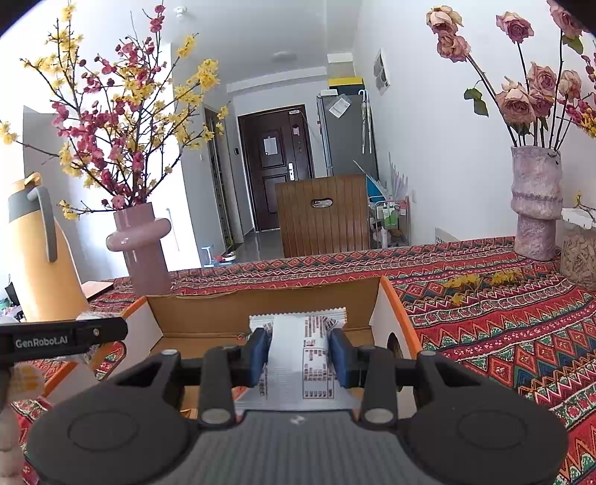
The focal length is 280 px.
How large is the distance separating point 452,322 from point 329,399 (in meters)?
0.27

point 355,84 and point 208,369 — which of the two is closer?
point 208,369

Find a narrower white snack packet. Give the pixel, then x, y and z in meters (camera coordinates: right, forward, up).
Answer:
(298, 358), at (0.000, 0.122, -0.041)

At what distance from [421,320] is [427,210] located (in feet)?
4.59

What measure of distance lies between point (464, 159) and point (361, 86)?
2257 mm

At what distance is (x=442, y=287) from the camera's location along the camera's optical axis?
40.5 cm

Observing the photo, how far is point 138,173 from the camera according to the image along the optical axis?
17.74 inches

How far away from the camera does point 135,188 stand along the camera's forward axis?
46.2 cm

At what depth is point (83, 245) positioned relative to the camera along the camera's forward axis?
9.021 feet

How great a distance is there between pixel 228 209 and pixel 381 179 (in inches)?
83.87

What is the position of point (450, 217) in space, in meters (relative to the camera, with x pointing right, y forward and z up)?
(0.740, 1.190, 0.251)

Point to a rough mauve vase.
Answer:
(536,202)

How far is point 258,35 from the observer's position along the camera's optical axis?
2.30 m

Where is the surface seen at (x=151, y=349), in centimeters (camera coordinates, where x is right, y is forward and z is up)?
(-20.8, 34.2, -11.3)

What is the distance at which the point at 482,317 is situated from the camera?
0.998 feet

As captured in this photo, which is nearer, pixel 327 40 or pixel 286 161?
pixel 327 40

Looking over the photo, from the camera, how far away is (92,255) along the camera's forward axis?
2795 millimetres

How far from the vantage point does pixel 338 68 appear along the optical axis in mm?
2998

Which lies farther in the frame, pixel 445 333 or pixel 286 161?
pixel 286 161
